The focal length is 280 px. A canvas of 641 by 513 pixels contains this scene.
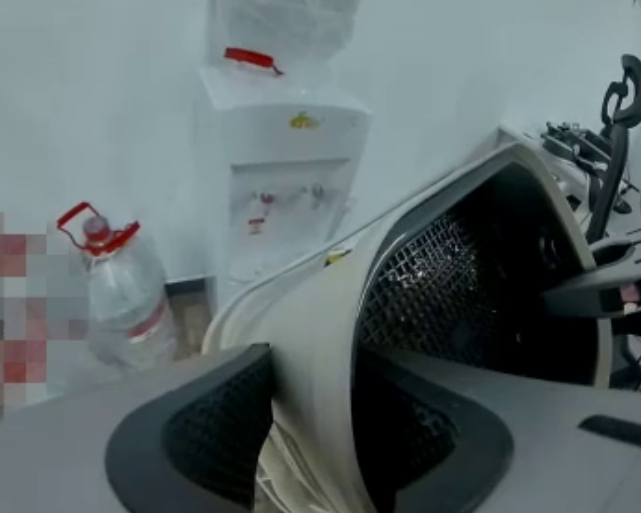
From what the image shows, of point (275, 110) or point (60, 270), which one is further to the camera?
point (60, 270)

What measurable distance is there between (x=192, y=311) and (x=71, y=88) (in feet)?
2.69

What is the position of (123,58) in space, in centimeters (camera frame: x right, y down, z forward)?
(-41.8, -40.2, 41.6)

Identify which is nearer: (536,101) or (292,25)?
(292,25)

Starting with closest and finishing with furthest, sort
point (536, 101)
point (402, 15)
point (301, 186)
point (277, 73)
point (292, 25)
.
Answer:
point (292, 25), point (277, 73), point (301, 186), point (402, 15), point (536, 101)

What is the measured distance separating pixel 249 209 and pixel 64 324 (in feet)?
1.90

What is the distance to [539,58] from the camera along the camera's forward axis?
95.7cm

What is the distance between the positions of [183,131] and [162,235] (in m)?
0.35

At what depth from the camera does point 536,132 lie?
52.24 inches

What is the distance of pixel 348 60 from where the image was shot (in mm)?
648

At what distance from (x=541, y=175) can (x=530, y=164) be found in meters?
0.02

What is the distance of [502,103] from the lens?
106.4cm

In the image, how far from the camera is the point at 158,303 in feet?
2.43

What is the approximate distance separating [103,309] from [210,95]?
1.868 ft

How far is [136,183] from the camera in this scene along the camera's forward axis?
63.6cm

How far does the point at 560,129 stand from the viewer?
1187 mm

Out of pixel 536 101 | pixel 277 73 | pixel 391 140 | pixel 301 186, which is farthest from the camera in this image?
pixel 536 101

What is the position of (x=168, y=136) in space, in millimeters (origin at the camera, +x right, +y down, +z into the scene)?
(-377, -286, 589)

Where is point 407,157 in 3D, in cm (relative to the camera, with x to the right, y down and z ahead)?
(35.3, -38.7, 104.1)

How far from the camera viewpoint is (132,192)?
2.134 ft

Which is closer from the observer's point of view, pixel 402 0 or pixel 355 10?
pixel 355 10

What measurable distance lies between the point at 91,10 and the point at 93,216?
463 millimetres

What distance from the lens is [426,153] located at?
3.542ft
